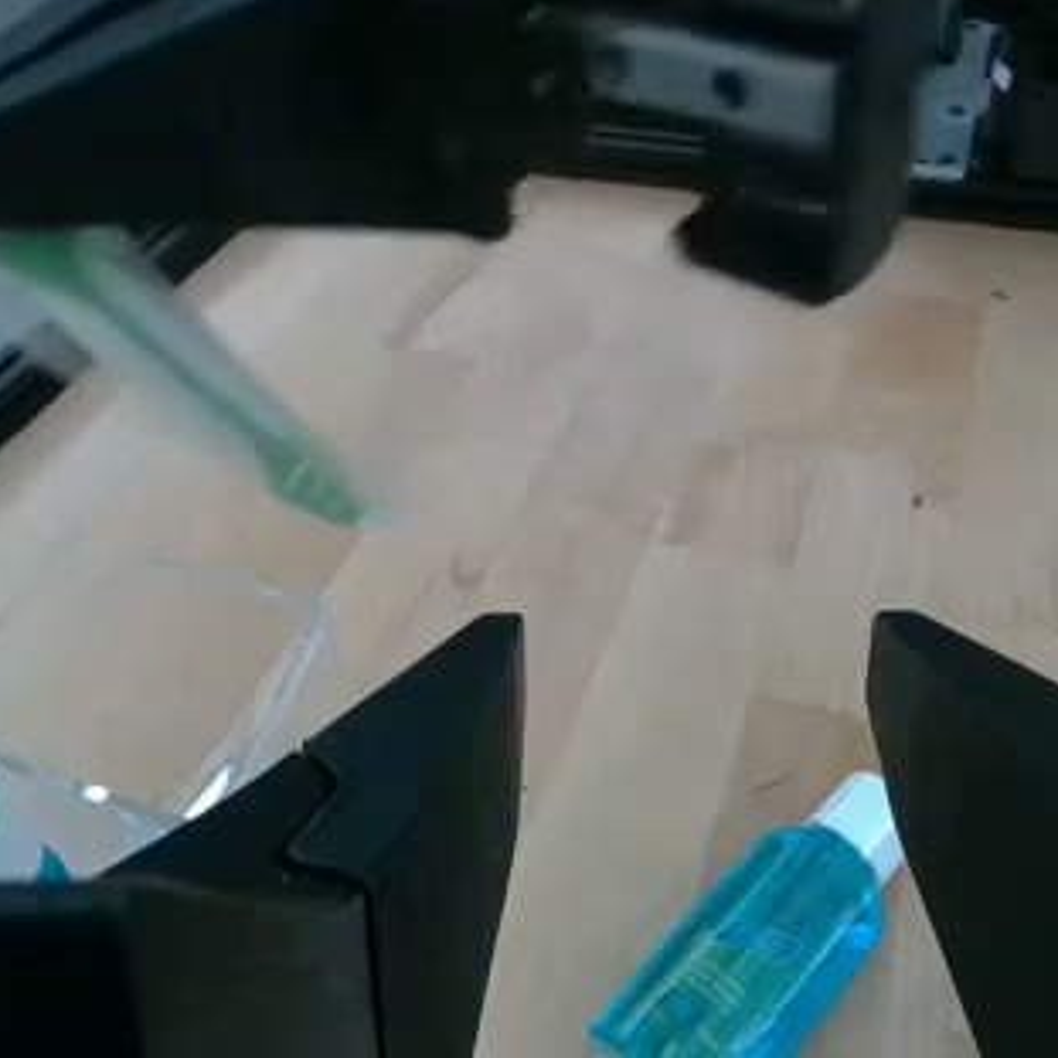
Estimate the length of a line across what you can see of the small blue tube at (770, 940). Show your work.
True size: about 3.5 cm
Edges: (711, 888), (835, 998)
Size in pixels = sqrt((835 - 711)^2 + (998 - 888)^2) = 166 px
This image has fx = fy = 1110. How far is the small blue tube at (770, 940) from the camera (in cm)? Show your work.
Depth = focal length * true size / size in pixels = 1110 * 3.5 / 166 = 23.4 cm
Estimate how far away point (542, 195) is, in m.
0.536
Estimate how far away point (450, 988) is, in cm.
7.8
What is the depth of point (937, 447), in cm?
38.4
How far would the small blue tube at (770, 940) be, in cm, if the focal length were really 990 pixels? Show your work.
Depth = focal length * true size / size in pixels = 990 * 3.5 / 166 = 20.9 cm
